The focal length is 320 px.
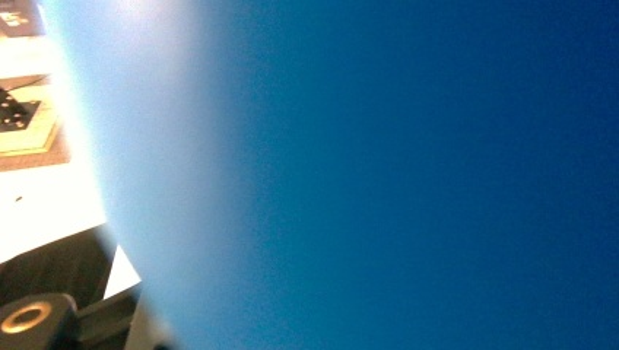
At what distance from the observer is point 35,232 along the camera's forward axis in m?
1.101

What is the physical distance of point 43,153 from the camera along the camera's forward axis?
1337 mm

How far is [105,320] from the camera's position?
67mm

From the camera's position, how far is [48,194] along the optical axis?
47.34 inches

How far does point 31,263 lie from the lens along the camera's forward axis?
0.410m

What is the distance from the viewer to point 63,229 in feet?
3.604

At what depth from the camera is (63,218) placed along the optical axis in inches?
44.55

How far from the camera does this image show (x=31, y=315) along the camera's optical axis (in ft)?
0.201

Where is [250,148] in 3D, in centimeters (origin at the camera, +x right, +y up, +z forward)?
(-0.9, 0.4, 4.8)

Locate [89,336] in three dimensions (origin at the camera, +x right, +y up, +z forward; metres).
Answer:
(-0.045, -0.033, 0.065)

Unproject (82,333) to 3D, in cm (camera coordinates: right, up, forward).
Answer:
(-4.7, -3.3, 6.5)

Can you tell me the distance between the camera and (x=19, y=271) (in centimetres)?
40.1
